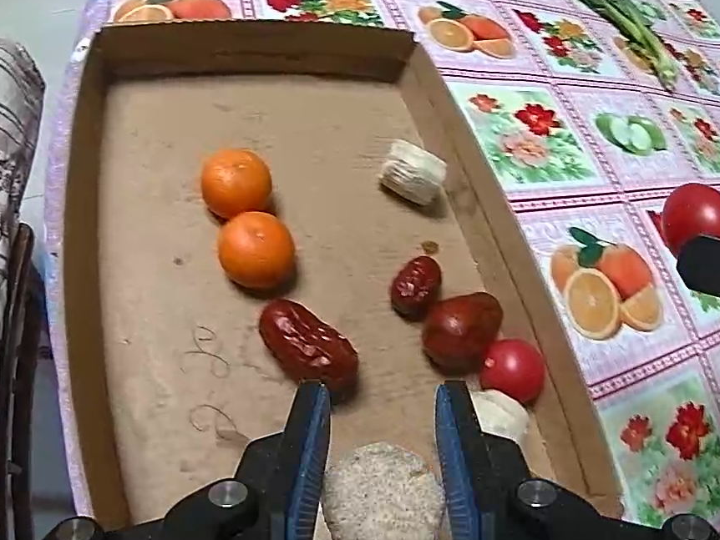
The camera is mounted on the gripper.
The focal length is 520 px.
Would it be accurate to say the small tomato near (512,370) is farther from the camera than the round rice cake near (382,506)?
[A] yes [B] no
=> A
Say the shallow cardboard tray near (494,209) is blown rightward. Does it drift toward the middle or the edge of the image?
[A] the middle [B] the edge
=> B
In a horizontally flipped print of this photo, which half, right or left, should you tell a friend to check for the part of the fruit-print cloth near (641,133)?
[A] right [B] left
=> B
